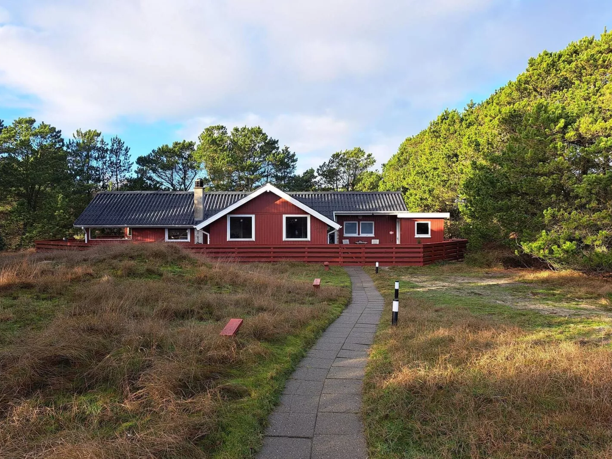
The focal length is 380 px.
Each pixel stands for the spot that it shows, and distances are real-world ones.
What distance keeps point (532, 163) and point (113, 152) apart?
4578 centimetres

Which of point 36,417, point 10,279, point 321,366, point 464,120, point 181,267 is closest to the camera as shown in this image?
point 36,417

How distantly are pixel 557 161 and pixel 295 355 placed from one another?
13553mm

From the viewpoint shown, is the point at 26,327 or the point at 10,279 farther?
the point at 10,279

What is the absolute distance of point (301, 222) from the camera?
23.0m

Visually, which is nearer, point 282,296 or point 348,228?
point 282,296

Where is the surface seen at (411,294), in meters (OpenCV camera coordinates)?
(3.18, 1.97, 11.63)

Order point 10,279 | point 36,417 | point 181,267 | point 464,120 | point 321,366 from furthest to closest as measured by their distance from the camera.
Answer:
point 464,120 > point 181,267 > point 10,279 > point 321,366 > point 36,417

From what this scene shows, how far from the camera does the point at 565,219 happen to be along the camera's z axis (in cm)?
1469

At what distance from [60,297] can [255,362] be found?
5.10 meters

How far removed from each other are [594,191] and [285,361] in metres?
13.4

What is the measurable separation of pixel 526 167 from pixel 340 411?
49.2 ft

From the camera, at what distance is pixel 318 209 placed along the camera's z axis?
26778mm

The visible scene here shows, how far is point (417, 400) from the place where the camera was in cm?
405

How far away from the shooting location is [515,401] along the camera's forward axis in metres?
3.92

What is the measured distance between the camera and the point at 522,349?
5372 mm

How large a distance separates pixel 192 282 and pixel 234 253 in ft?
33.0

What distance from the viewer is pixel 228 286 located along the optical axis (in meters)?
10.9

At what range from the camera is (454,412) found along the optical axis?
12.4ft

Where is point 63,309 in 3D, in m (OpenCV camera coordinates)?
(-4.39, 1.45, 6.84)

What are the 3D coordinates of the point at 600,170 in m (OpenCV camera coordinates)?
(10.97, -2.18, 14.57)

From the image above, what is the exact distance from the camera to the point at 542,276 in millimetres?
15474

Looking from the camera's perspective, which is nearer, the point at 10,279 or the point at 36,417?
the point at 36,417
